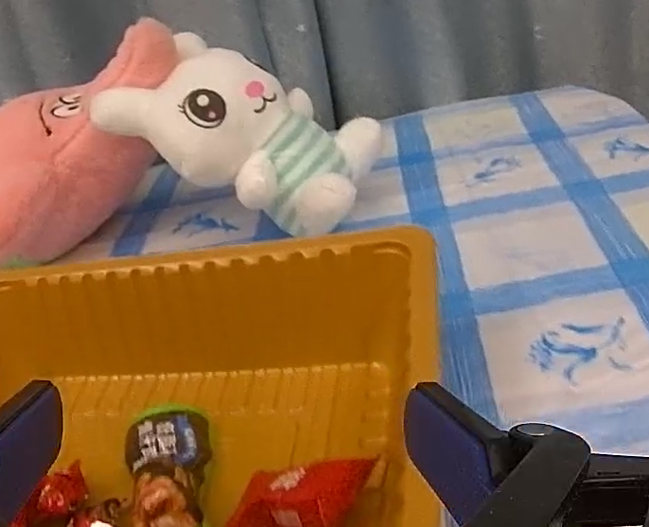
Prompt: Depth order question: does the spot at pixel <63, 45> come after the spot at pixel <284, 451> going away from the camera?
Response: yes

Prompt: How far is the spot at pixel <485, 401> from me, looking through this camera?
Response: The estimated depth of the spot at pixel <485, 401> from the camera is 0.328 m.

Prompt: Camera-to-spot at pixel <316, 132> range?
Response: The camera is separated from the spot at pixel <316, 132> by 0.489 m.

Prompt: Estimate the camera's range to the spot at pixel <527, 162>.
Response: Looking through the camera, the spot at pixel <527, 162> is about 0.534 m away.

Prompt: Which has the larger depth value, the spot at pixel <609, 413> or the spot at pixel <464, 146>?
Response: For the spot at pixel <609, 413> versus the spot at pixel <464, 146>, the deeper object is the spot at pixel <464, 146>.

